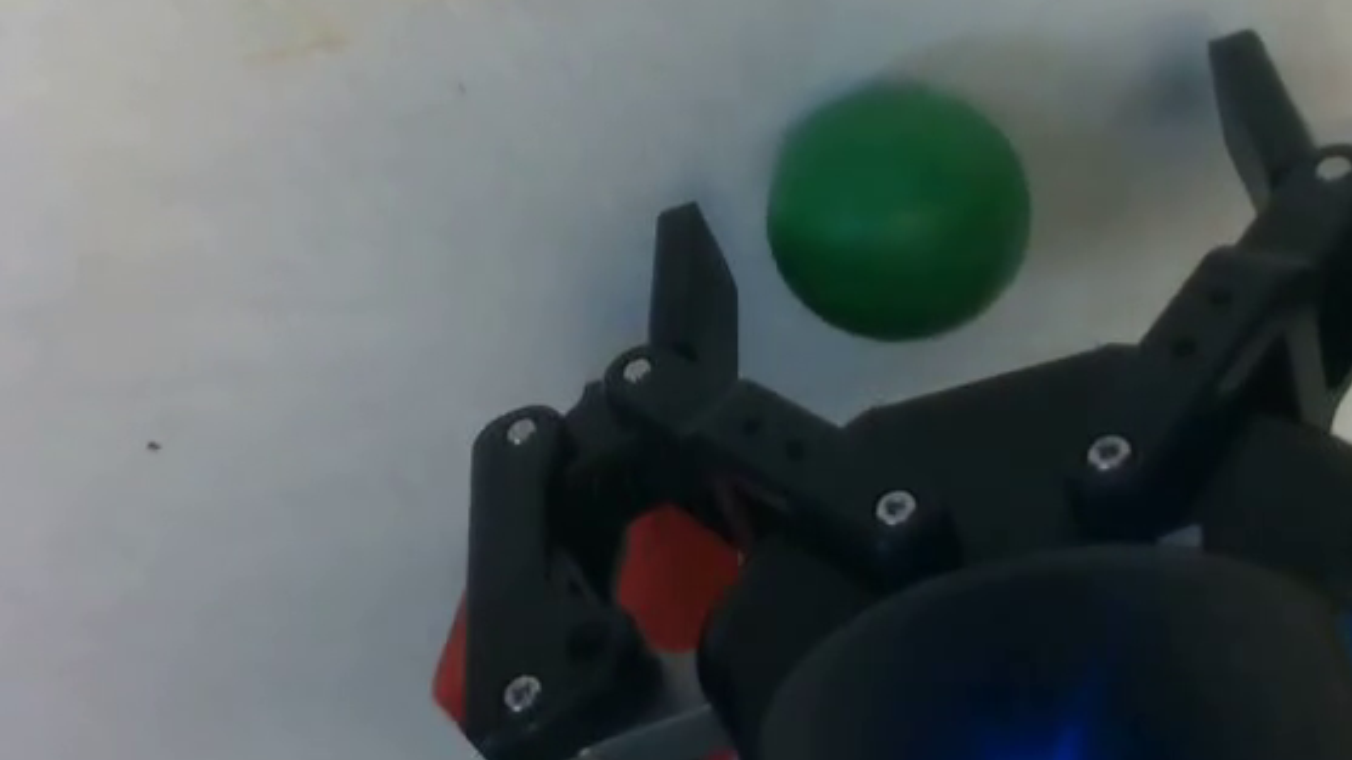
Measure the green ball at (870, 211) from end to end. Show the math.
True span ≈ 4.2 cm
Edge pixels: (768, 211), (1027, 211)
Span in the image = 1027 - 768 = 259 px
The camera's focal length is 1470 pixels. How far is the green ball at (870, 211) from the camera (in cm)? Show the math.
Depth = focal length * true span / span in the image = 1470 * 4.2 / 259 = 23.8 cm
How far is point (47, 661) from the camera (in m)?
0.384
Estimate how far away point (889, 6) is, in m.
0.250
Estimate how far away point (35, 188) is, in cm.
28.9
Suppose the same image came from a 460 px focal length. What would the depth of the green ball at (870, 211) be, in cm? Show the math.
Depth = focal length * true span / span in the image = 460 * 4.2 / 259 = 7.5 cm
